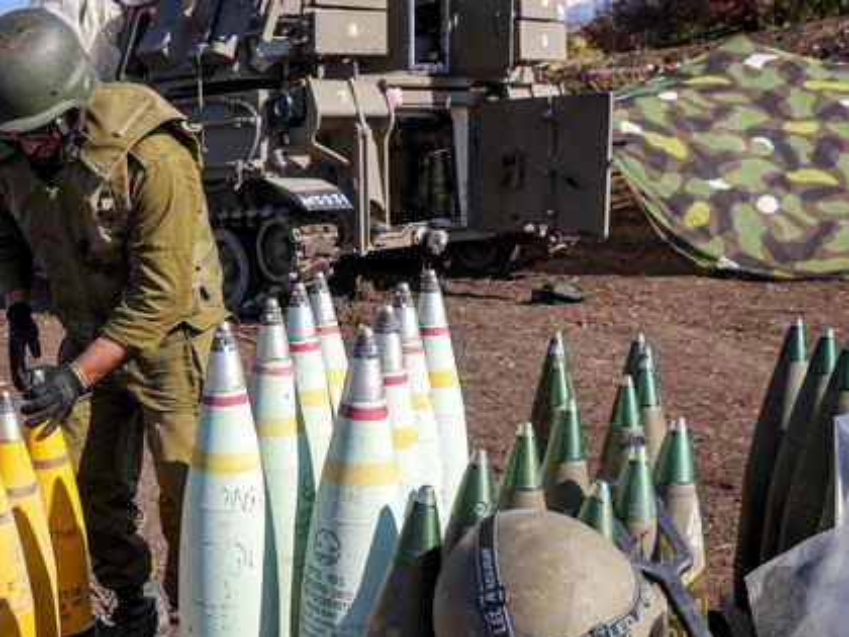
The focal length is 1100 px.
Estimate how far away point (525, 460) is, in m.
1.95
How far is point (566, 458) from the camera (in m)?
2.20
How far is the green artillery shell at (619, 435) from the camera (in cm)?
235.7
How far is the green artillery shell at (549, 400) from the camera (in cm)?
264.3
